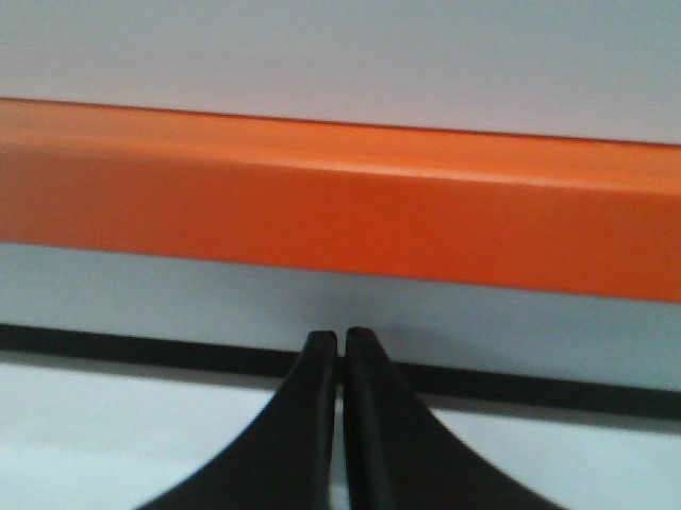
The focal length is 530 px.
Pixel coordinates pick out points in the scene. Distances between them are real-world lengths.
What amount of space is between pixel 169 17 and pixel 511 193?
0.216 ft

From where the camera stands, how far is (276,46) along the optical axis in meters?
0.09

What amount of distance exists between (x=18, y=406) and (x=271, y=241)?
0.10 m

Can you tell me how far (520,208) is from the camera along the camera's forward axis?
0.284 feet

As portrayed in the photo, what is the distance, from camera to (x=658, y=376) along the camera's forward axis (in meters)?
0.13

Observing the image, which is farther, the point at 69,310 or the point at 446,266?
the point at 69,310

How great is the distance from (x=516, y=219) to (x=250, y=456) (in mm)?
55

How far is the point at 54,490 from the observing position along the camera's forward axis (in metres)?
0.13

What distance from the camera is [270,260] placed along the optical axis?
0.10 meters

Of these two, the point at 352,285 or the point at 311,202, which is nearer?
the point at 311,202

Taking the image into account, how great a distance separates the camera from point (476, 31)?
0.279 feet

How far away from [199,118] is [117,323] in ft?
0.24

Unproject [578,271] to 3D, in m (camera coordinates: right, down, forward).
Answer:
(0.041, 0.005, 0.089)

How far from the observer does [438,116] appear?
0.09 m

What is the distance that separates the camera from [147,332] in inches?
5.74

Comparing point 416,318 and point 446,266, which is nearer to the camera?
point 446,266

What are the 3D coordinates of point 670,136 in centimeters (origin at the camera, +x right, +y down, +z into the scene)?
(5.7, -1.8, 9.0)

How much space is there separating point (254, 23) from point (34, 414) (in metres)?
0.12

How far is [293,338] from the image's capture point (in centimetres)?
14.2

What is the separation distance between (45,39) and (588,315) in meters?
0.12

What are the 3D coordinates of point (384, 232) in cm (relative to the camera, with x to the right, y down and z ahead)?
(0.8, -0.1, 9.2)
